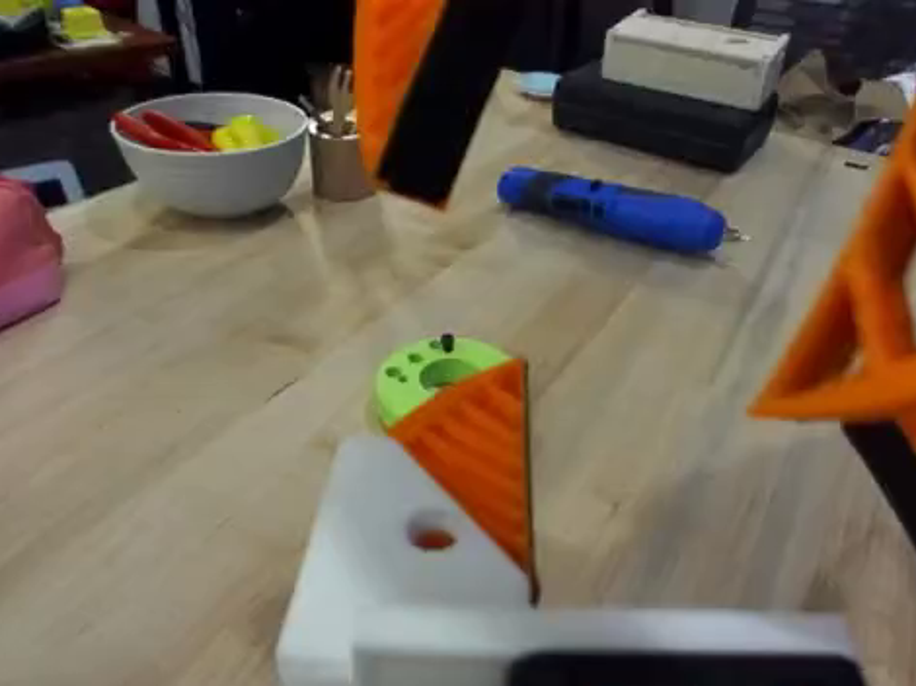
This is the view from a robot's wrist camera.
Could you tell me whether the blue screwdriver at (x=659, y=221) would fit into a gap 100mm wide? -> yes
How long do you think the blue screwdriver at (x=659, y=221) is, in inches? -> 9.3in
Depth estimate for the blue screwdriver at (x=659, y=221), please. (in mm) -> 597mm
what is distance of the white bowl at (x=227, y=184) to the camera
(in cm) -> 55.6cm
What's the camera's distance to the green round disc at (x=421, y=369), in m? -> 0.425m
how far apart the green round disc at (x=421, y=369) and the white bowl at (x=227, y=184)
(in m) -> 0.259m
